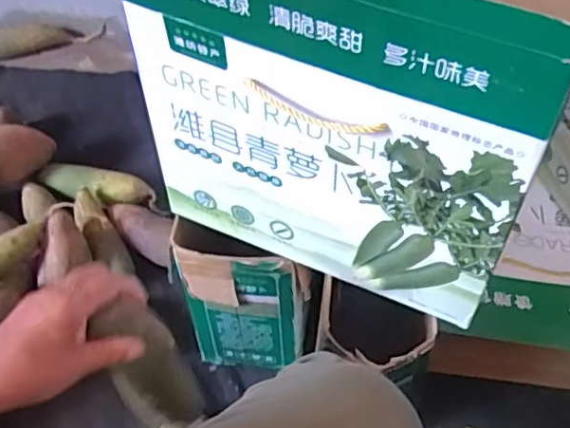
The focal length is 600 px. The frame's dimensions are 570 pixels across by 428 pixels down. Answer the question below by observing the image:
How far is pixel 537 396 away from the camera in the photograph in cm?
81.4

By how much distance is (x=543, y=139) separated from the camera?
379mm

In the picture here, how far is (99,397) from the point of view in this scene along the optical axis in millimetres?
806

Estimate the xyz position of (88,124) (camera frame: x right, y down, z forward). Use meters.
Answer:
(-0.372, -0.175, 1.190)

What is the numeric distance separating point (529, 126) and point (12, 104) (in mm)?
1010

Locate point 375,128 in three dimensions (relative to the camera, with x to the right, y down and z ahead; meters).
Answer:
(0.068, -0.065, 0.439)

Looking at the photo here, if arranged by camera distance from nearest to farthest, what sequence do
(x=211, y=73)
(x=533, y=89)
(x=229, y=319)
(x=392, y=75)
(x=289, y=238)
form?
(x=533, y=89) < (x=392, y=75) < (x=211, y=73) < (x=289, y=238) < (x=229, y=319)

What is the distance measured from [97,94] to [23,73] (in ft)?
0.522

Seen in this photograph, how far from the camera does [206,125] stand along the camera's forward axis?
21.46 inches

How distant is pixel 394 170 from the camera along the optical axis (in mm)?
470

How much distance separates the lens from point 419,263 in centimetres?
54.4

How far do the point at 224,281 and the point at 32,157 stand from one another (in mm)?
484

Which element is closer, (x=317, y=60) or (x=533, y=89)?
(x=533, y=89)

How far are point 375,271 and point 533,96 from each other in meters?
0.276

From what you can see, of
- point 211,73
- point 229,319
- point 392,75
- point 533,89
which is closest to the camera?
point 533,89

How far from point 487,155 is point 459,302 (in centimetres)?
19.7

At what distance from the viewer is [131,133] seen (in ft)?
3.876

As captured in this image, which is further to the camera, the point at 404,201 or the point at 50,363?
the point at 404,201

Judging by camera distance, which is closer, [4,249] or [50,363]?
[50,363]

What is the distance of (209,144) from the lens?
56.4 centimetres

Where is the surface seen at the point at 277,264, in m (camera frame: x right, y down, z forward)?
(-0.006, 0.052, 0.647)

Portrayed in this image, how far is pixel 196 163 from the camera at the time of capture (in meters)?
0.597

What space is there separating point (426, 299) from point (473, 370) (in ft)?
0.987
